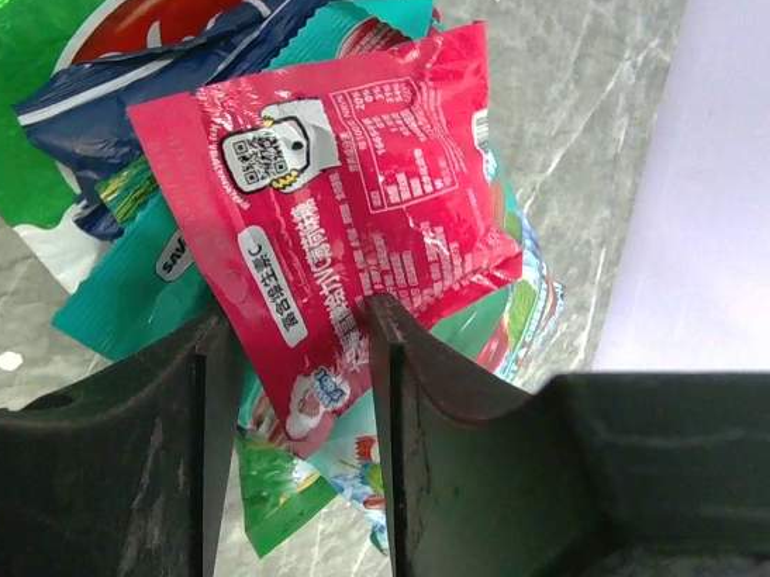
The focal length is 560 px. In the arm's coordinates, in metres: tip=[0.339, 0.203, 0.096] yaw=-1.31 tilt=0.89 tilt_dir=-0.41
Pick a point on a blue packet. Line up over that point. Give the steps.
Blue packet: pixel (73, 118)
Spot straight below the gripper: (318, 297)
Offset right in the picture ≈ -0.048 m
Offset up in the picture ≈ 0.047 m
Picture right, in the arm's axes = (cos(yaw), sin(yaw)) = (cos(-1.31), sin(-1.31)) = (0.258, -0.966)
Picture up, in the arm's axes = (-sin(yaw), cos(yaw)) = (0.966, 0.258)
Move = offset right × picture right + offset up × picture up = -0.048 × (0.258, -0.966) + 0.047 × (0.966, 0.258) = (0.033, 0.058) m
Goal = tip + move = (0.339, 0.203) + (0.033, 0.058) = (0.372, 0.261) m
Length of the move = √(0.033² + 0.058²) = 0.067 m
Lined up to begin with (within 0.02 m)? 0.067 ≥ 0.02, so no
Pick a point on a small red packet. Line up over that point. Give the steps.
Small red packet: pixel (324, 186)
Spot straight below the gripper: (318, 297)
Offset right in the picture ≈ -0.005 m
Offset up in the picture ≈ 0.031 m
Picture right, in the arm's axes = (cos(yaw), sin(yaw)) = (cos(-1.31), sin(-1.31)) = (0.258, -0.966)
Picture up, in the arm's axes = (-sin(yaw), cos(yaw)) = (0.966, 0.258)
Move = offset right × picture right + offset up × picture up = -0.005 × (0.258, -0.966) + 0.031 × (0.966, 0.258) = (0.029, 0.013) m
Goal = tip + move = (0.339, 0.203) + (0.029, 0.013) = (0.368, 0.216) m
Length of the move = √(0.029² + 0.013²) = 0.032 m
Lined up to begin with (within 0.02 m)? 0.032 ≥ 0.02, so no
